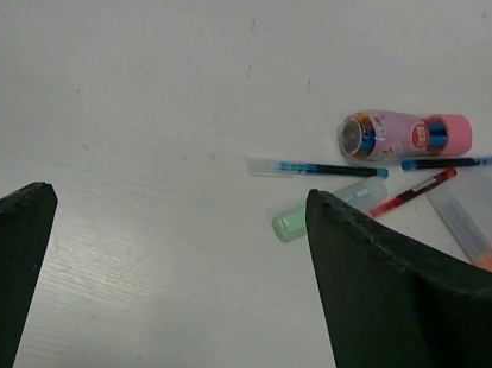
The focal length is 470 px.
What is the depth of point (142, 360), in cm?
36.3
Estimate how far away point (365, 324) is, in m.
0.097
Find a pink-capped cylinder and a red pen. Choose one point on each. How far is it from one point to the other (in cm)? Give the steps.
Pink-capped cylinder: pixel (374, 134), depth ≈ 41.9 cm
Red pen: pixel (448, 173), depth ≈ 46.7 cm
Gap in the image plane ≈ 10.1 cm
Depth gap = 46.7 - 41.9 = 4.8 cm
Straight-line distance = √(gap in the image plane² + depth gap²) = √(10.1² + 4.8²) = 11.2 cm
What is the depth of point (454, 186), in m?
0.466
